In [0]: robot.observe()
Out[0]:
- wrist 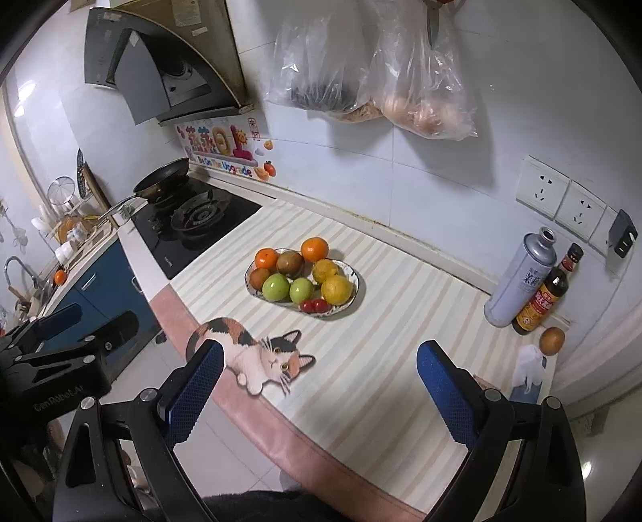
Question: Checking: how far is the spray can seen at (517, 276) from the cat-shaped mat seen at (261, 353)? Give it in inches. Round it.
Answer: 21 in.

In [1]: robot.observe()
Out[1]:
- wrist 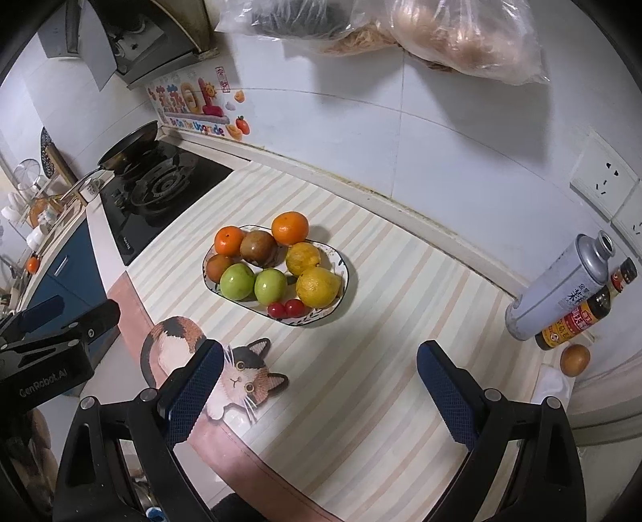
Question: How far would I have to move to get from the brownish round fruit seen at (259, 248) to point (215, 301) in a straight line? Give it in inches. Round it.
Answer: 5 in.

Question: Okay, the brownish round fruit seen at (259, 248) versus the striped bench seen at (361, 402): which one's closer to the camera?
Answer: The striped bench.

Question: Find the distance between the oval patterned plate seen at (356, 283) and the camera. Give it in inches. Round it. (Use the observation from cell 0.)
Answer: 21 in.

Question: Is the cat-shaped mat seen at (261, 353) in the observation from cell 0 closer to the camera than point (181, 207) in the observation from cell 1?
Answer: Yes.

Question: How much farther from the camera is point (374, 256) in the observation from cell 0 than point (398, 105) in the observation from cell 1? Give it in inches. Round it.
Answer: 13 in.

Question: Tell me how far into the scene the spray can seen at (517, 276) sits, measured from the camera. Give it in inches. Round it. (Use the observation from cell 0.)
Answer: 13 in.

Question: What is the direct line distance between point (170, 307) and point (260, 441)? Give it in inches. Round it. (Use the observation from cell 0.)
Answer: 17 in.

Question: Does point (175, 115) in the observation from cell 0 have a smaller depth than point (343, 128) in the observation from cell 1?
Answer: No.

